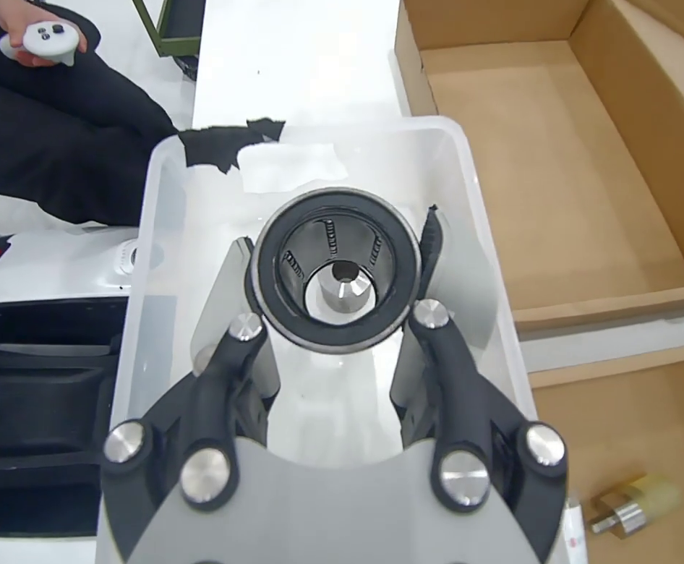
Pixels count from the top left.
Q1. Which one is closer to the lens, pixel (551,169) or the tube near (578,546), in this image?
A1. The tube near (578,546) is closest.

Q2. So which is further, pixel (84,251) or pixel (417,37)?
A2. Pixel (84,251) is deeper.

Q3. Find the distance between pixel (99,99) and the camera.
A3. Approximately 0.492 m.

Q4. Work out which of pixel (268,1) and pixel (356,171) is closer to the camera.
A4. Pixel (356,171) is closer.

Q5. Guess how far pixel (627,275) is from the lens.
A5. Maybe 0.266 m.

